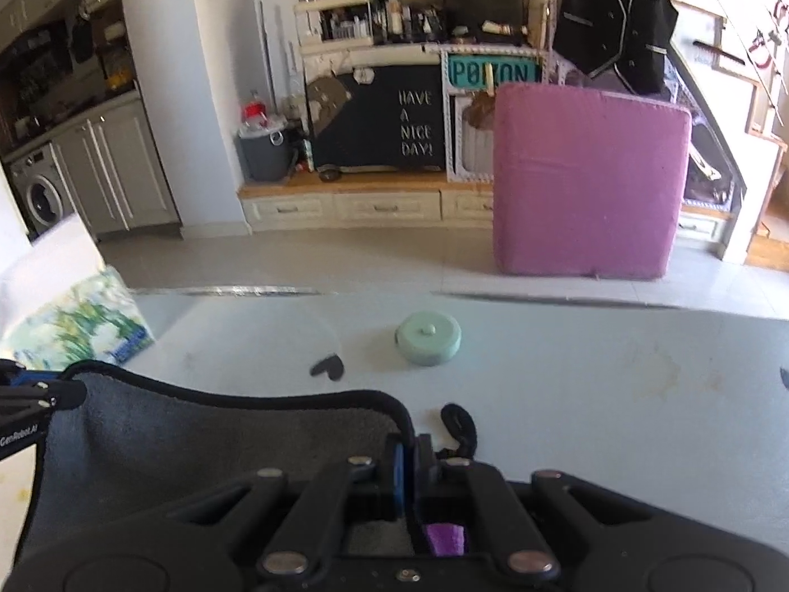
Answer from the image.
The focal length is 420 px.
Would the tissue box at (95, 321) appear on the left or right if this photo were shown unmirrored?
Answer:
left
Would swinging the camera left bring the tissue box at (95, 321) closer to the middle of the image?
Answer:
yes
